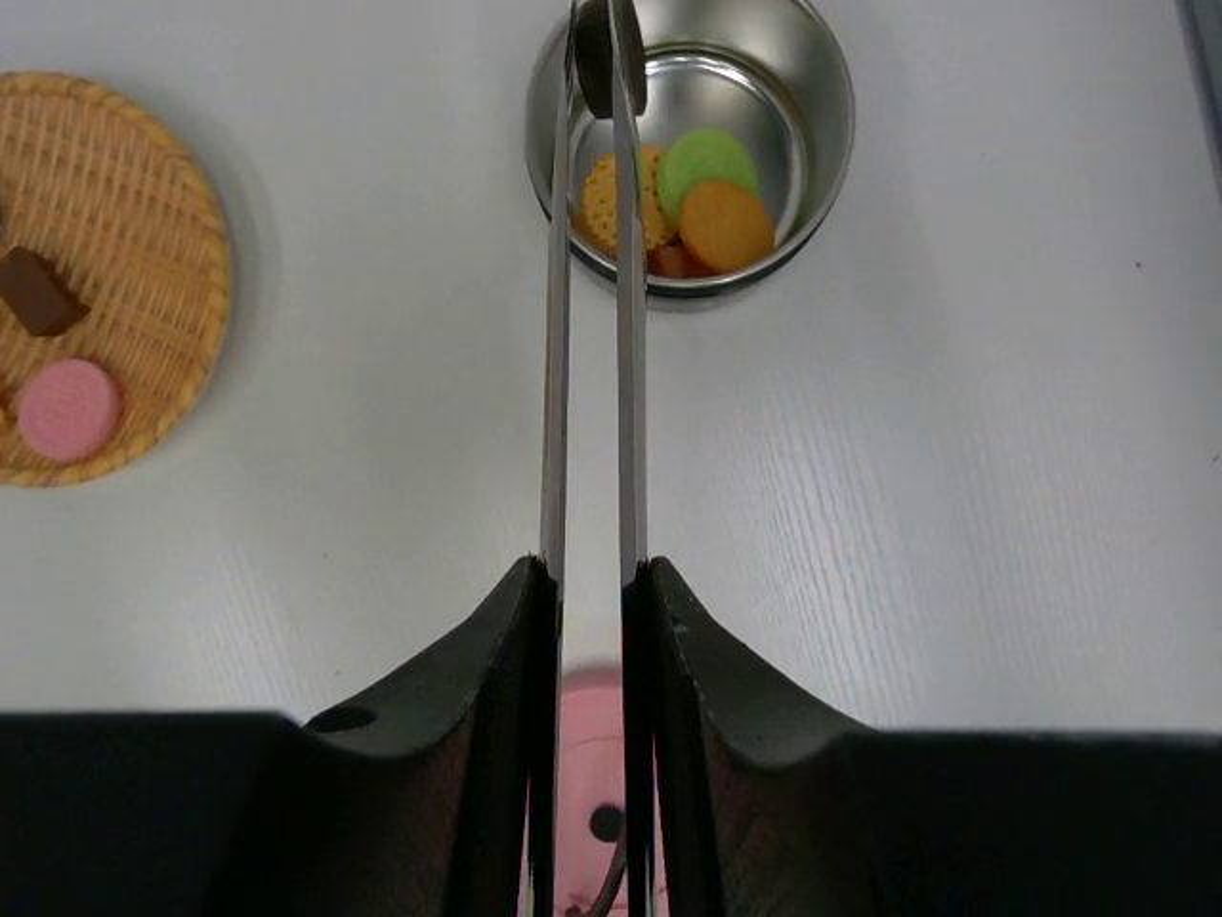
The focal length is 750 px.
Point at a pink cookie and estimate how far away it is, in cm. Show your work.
Pixel: (69, 402)
Edges: (28, 445), (108, 376)
Size in the image = √((108 − 28)² + (445 − 376)²) = 106 px
Actual size ≈ 4.5 cm
Distance = focal length × actual size / size in the image = 750 × 4.5 / 106 = 31.8 cm
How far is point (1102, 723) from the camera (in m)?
0.323
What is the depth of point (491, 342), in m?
0.331
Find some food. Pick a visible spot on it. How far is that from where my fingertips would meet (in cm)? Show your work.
Where the fingertips would meet: at (592, 566), depth ≈ 14.9 cm
Food: at (728, 230), depth ≈ 29.1 cm
Forward = object depth − fingertip depth = 29.1 − 14.9 = 14.2 cm
Right of the fingertips ≈ 5.0 cm
Down from the fingertips ≈ -11.2 cm
Straight-line distance = √(forward² + right² + down²) = √(14.2² + 5.0² + (-11.2)²) = 18.8 cm
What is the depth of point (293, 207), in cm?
33.3
